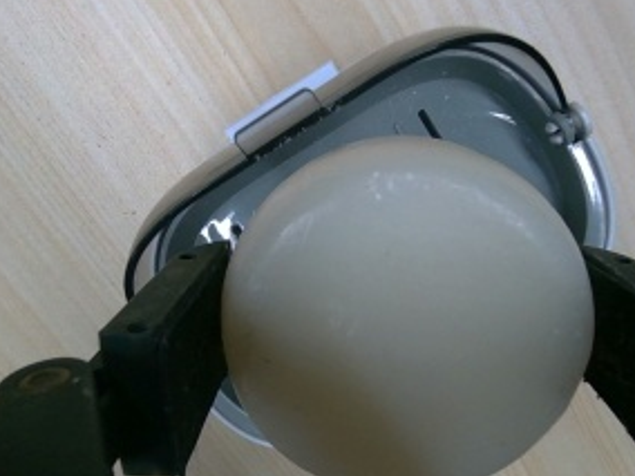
1. Is the cream egg at column 408, row 311 less than 0.1 meters from the camera? Return a boolean.
true
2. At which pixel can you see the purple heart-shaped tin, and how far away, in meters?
This image doesn't seem to have a purple heart-shaped tin in it.
